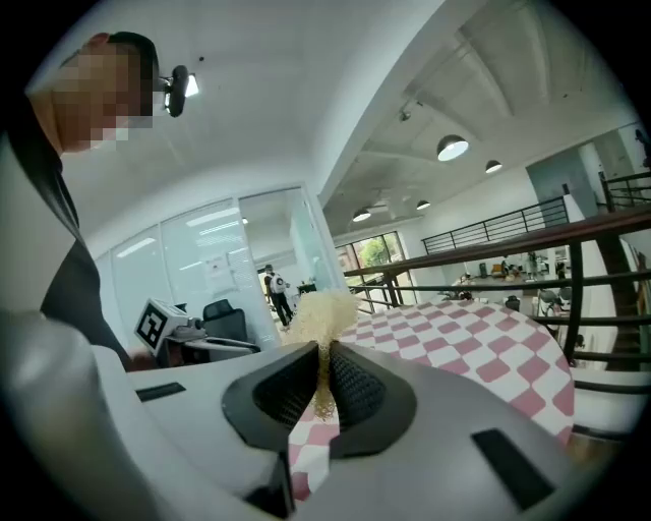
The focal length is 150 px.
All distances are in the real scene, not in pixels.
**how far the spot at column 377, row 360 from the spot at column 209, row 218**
Estimated: 220.0 cm.

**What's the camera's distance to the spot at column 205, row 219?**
Roughly 158.2 cm from the viewpoint.

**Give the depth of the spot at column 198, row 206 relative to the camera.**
Its depth is about 153.2 cm.

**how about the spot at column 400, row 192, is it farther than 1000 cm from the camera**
No.

